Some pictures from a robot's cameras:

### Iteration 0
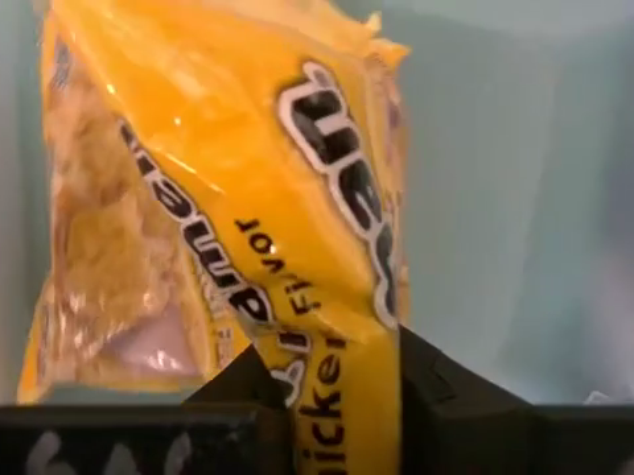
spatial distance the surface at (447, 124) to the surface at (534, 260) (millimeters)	95
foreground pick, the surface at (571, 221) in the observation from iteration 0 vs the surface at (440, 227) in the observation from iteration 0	surface at (440, 227) in the observation from iteration 0
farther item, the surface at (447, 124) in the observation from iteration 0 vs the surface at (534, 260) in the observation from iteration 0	surface at (534, 260) in the observation from iteration 0

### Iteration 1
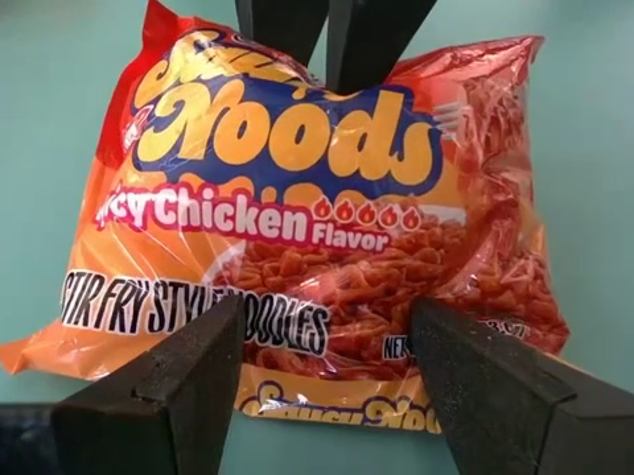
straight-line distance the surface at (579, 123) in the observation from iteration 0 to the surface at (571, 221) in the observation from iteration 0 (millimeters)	53
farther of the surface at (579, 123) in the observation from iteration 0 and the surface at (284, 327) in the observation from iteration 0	surface at (579, 123) in the observation from iteration 0
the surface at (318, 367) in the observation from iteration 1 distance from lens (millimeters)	105
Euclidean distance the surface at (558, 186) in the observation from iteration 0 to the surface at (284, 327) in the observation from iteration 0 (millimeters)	228
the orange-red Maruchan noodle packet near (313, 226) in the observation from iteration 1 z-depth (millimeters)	101
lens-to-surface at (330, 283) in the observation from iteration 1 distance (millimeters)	102
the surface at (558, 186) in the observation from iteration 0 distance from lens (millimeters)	239
